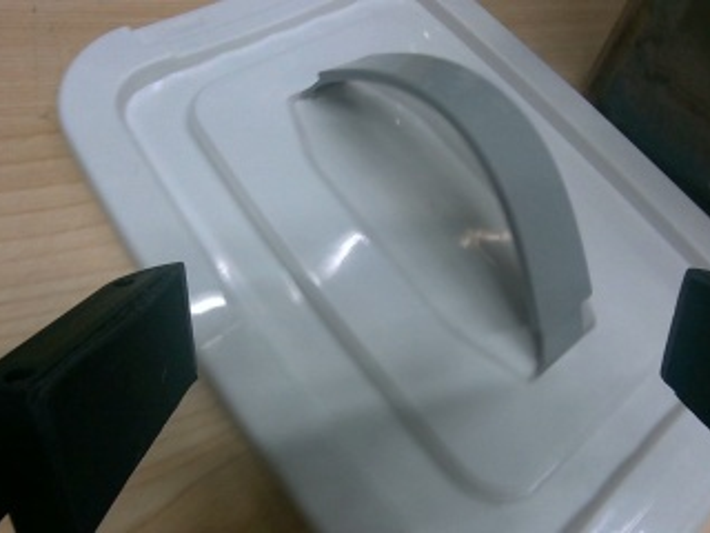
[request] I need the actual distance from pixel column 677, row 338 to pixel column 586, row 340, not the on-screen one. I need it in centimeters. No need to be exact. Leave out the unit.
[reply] 7
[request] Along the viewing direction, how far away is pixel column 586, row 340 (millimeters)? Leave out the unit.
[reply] 150
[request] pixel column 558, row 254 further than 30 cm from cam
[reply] nope
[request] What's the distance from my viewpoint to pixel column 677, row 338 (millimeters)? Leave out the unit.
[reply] 79
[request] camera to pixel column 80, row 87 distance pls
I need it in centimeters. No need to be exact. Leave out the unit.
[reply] 17
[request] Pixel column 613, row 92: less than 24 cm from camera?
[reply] yep
